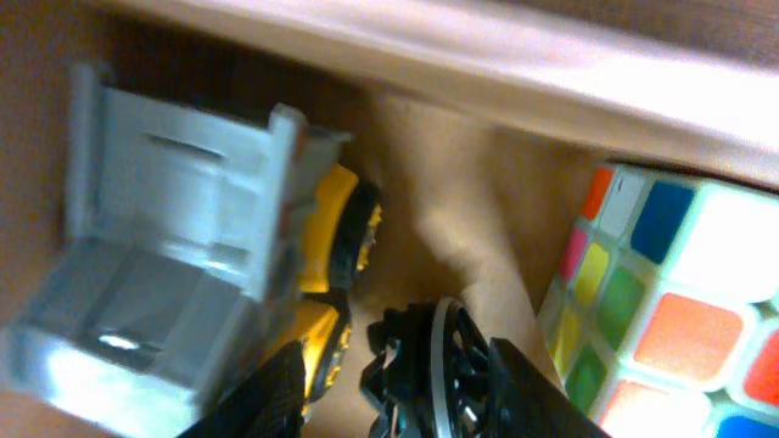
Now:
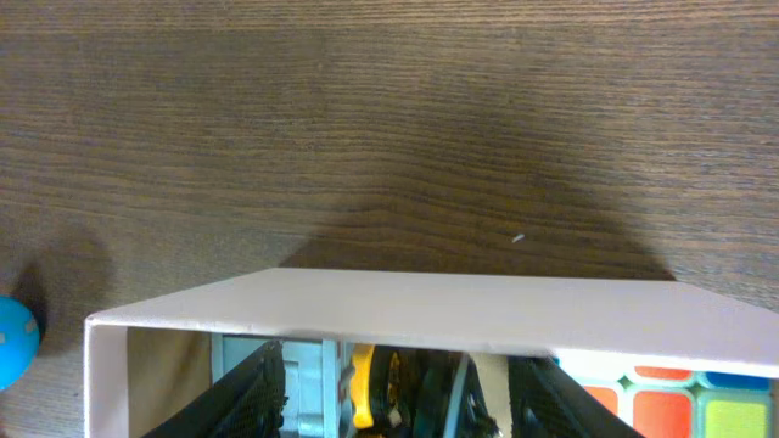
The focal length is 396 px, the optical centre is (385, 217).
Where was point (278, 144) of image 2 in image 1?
out of view
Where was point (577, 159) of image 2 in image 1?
out of view
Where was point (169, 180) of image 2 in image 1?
out of view
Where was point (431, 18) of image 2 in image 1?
out of view
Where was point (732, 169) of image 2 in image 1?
out of view
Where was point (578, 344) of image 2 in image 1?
moved
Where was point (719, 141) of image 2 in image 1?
out of view
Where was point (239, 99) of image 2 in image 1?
out of view
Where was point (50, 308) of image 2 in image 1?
out of view
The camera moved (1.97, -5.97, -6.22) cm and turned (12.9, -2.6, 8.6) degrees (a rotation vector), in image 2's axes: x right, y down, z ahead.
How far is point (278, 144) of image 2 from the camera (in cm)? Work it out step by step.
Match in image 1: out of view, so can't triangulate
Estimated depth ≈ 20.4 cm
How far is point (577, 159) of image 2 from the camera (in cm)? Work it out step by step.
Match in image 1: out of view, so can't triangulate
Estimated depth ≈ 17.3 cm
